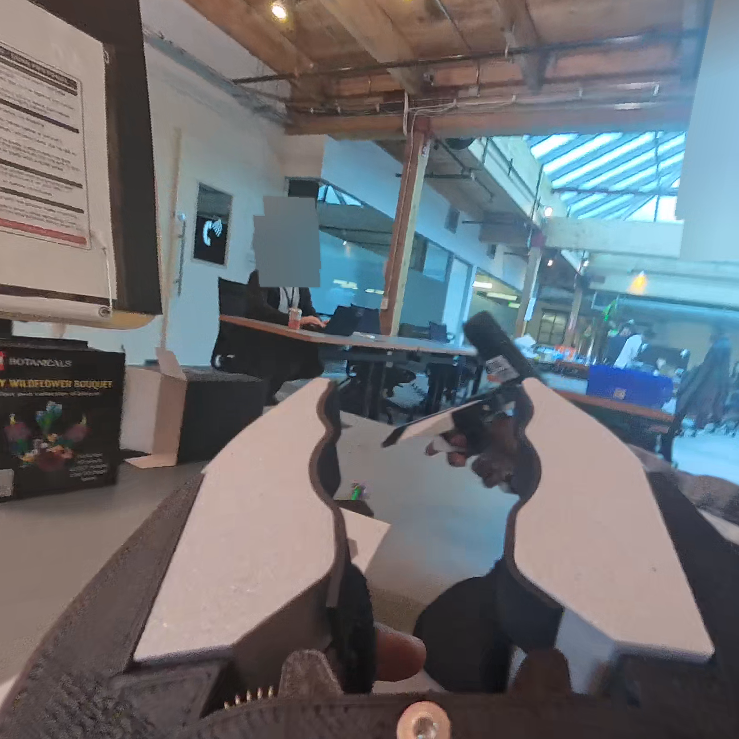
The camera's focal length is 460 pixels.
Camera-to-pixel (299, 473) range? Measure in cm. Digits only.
9.2

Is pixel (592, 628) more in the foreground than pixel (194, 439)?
yes

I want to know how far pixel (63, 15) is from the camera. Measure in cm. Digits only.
56.9

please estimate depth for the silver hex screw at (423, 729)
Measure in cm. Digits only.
4.7

